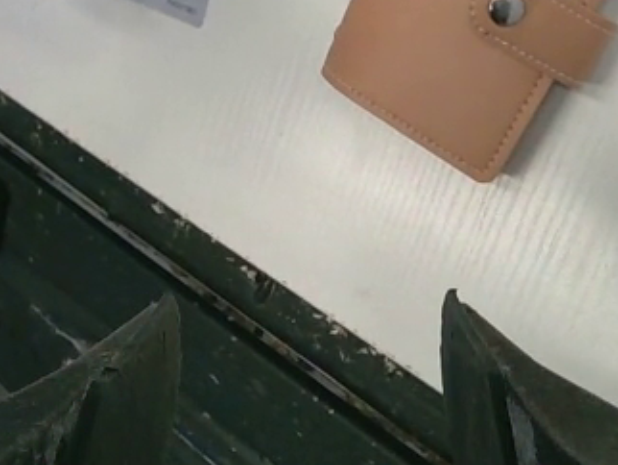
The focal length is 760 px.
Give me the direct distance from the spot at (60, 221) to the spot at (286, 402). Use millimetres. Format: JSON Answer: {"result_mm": 164}
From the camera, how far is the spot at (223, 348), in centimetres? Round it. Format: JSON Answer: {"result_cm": 34}
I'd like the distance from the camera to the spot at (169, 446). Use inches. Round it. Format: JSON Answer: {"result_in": 14}
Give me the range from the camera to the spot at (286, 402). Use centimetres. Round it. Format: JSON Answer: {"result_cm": 32}
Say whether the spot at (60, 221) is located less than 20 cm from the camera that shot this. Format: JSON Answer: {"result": false}
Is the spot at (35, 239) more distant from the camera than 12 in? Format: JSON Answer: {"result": true}
